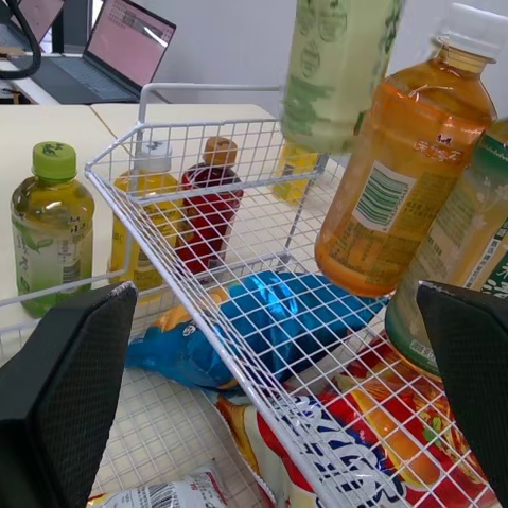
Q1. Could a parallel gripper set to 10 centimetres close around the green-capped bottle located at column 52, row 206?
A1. yes

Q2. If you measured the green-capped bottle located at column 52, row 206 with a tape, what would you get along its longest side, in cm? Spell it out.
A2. eleven centimetres

